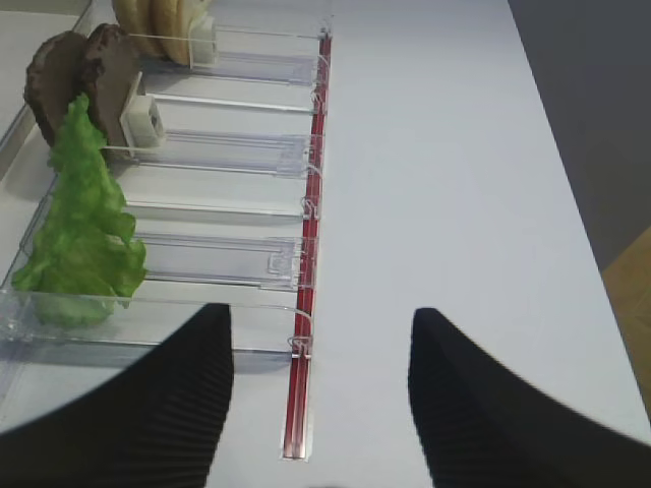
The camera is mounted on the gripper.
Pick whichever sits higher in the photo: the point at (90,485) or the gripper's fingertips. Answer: The gripper's fingertips.
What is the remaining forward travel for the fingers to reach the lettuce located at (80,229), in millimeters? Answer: About 144 mm.
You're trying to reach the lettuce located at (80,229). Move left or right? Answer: Left.
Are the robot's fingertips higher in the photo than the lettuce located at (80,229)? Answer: No.
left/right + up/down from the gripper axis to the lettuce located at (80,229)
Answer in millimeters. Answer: Left: 131 mm / down: 30 mm.
